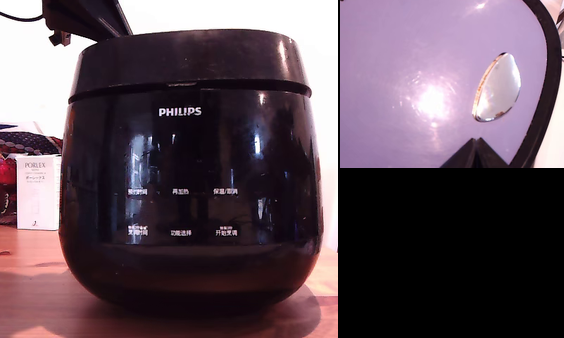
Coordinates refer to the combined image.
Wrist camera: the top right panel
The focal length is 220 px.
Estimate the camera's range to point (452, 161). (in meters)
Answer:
0.099 meters.
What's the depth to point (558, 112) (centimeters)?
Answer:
38.9 centimeters.
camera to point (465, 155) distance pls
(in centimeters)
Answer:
10.5 centimeters.
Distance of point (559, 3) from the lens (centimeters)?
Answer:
49.4 centimeters.
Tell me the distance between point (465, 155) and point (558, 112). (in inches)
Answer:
13.4 inches.
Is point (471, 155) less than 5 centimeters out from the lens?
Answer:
No.
